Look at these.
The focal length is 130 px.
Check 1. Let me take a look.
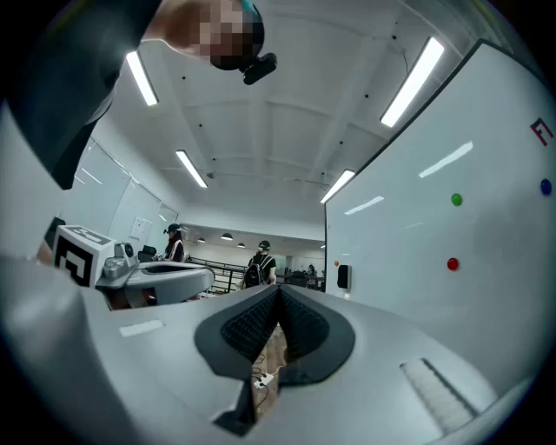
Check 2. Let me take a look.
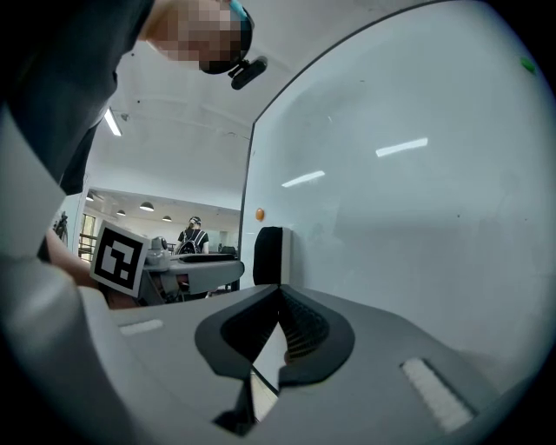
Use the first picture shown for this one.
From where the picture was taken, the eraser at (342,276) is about 0.6 metres away.
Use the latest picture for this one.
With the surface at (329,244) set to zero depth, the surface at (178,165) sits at 2.9 metres.
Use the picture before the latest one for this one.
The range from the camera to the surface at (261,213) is 4.7 metres.
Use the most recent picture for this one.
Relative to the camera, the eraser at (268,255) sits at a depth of 0.2 metres.
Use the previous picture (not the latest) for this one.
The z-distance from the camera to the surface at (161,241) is 3.4 metres.
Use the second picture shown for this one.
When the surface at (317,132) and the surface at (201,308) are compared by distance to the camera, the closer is the surface at (201,308).
